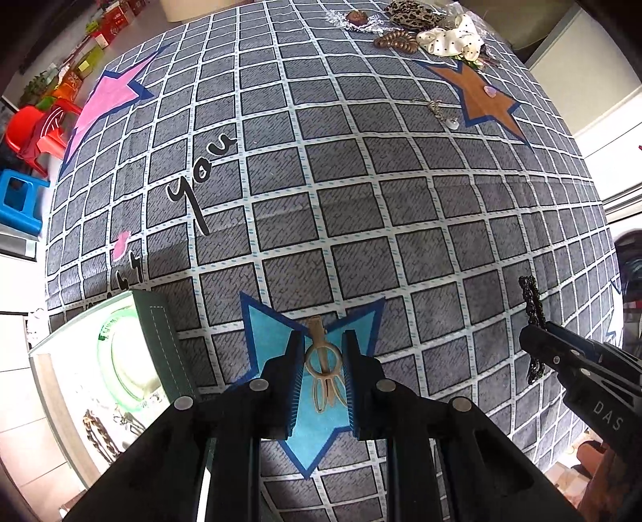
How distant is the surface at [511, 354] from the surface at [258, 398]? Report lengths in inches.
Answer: 7.5 inches
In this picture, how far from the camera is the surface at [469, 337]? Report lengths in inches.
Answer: 5.9 inches
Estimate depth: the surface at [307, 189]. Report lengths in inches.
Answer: 6.1 inches
